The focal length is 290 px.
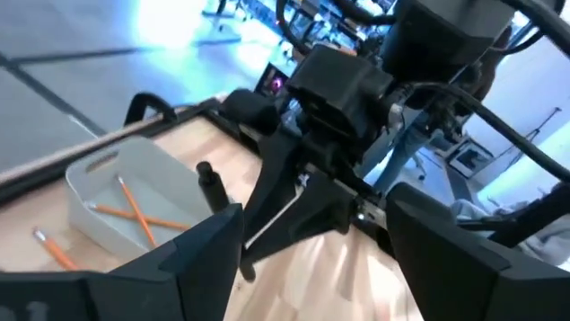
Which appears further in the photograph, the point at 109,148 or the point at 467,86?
the point at 109,148

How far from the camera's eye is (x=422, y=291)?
8.3cm

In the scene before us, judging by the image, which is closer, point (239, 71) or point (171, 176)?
point (171, 176)

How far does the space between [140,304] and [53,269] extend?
39.0 centimetres

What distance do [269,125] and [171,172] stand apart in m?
0.283

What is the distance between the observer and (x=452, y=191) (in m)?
3.846

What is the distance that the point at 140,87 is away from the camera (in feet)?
6.963

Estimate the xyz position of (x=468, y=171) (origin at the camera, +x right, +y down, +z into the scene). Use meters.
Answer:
(2.703, 0.158, 4.241)

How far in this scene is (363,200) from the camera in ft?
0.613

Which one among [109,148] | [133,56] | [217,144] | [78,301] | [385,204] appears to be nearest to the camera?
[78,301]

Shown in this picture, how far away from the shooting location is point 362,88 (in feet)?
0.513

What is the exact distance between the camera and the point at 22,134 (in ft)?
4.492

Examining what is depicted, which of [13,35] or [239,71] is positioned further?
[239,71]

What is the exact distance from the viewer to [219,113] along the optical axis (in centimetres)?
73.4

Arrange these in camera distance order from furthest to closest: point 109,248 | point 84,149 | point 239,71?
point 239,71 → point 84,149 → point 109,248

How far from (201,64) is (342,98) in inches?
119.51

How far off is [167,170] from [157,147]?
3.8 centimetres

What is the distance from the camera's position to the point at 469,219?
2.092 ft

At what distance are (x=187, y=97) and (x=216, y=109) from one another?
1742 mm

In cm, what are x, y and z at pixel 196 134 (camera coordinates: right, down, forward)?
(-19.9, -5.8, 65.5)

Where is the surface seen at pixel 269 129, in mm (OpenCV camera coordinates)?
(-12, -25, 237)

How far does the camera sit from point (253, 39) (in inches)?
170.42

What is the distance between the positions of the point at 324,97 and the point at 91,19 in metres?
3.078
